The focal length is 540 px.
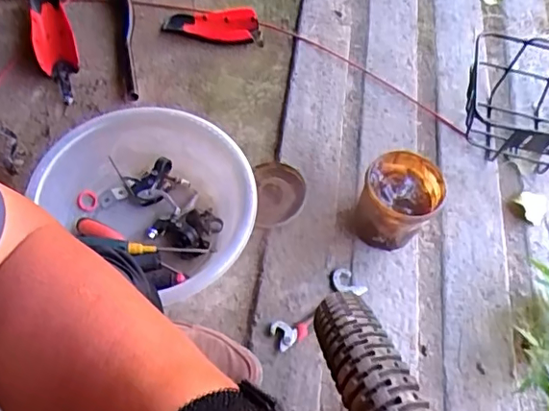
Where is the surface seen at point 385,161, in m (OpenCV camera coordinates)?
(0.194, -0.077, 0.945)

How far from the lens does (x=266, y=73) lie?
1237 mm

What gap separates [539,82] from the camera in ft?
3.72

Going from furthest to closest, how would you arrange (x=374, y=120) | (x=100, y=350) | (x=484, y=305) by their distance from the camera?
1. (x=374, y=120)
2. (x=484, y=305)
3. (x=100, y=350)

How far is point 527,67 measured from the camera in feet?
3.83

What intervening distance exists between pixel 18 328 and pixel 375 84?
3.538ft

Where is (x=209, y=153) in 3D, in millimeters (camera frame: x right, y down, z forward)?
(-119, -96, 979)

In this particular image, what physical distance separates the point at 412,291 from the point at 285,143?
15.28 inches

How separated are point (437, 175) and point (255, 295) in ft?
1.22

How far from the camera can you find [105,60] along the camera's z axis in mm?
1160

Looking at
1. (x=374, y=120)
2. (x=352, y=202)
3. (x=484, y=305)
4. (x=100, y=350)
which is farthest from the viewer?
(x=374, y=120)

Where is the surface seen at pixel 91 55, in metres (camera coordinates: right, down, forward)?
(-0.397, -0.327, 1.160)

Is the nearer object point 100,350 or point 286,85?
point 100,350

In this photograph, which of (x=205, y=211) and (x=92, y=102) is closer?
(x=205, y=211)

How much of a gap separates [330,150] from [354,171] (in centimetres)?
6.5

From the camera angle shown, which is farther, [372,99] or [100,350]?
[372,99]

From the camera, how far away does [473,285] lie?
94.1cm

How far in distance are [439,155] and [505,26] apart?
0.44 meters

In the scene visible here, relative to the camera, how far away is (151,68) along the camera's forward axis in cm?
120.3

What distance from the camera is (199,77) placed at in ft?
3.95

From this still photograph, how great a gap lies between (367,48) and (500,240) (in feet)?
1.93

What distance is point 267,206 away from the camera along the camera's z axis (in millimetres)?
992

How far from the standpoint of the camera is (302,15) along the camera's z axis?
1336mm
